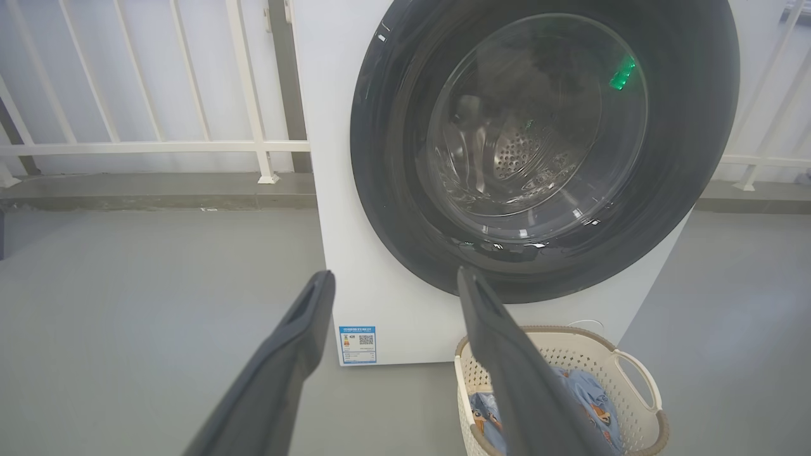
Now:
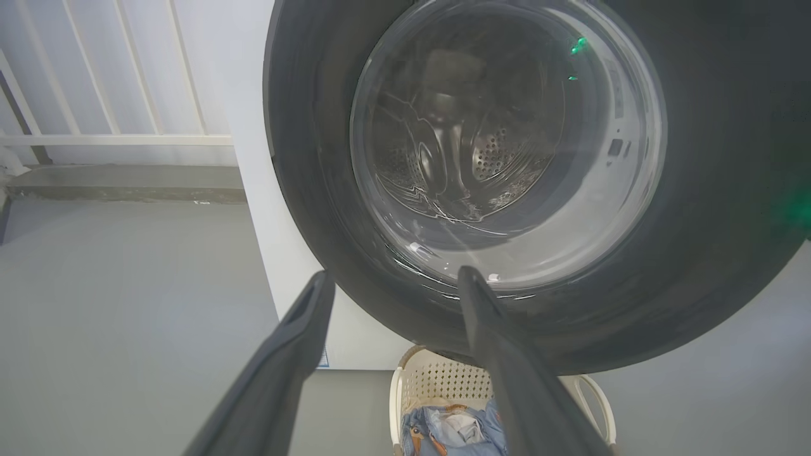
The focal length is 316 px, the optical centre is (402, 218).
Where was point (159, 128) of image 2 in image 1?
[162, 135]
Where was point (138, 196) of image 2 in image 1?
[139, 205]
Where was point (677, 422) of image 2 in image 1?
[697, 391]
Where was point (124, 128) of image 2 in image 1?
[123, 135]
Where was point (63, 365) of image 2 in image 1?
[94, 382]
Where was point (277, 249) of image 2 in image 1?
[341, 248]
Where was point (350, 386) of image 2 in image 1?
[397, 381]
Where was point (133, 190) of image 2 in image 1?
[134, 200]
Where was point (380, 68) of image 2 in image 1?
[453, 74]
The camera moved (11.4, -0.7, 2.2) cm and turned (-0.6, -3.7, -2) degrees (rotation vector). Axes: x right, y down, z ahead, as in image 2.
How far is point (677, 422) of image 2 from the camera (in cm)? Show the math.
Match in image 1: (697, 391)
Lens distortion: too large to triangulate
Estimated depth ≈ 52.0 cm
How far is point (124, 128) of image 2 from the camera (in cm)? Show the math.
Match in image 1: (123, 135)
Lens distortion: too large to triangulate
Estimated depth ≈ 110.2 cm
